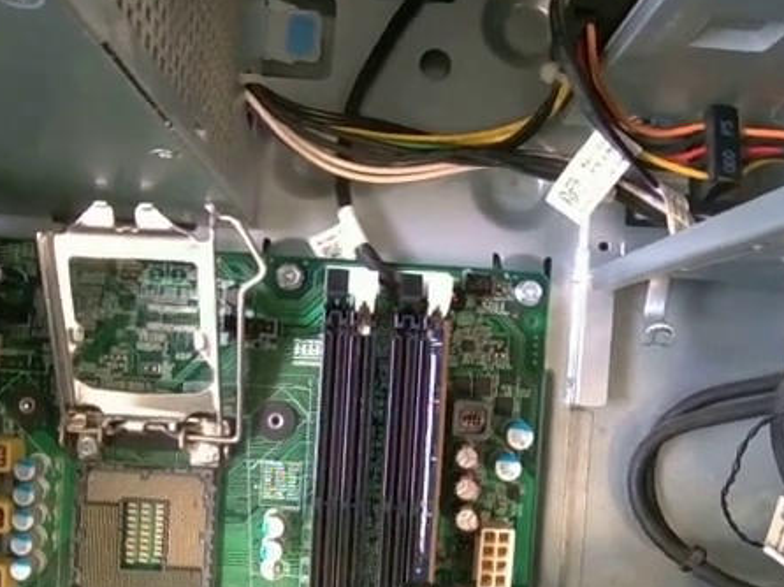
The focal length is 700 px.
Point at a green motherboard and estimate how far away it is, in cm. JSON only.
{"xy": [275, 487], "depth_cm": 21.2}
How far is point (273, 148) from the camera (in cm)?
21.9
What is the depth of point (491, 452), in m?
0.212
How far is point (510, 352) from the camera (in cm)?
21.3
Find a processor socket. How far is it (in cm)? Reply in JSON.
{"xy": [137, 542], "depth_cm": 21.0}
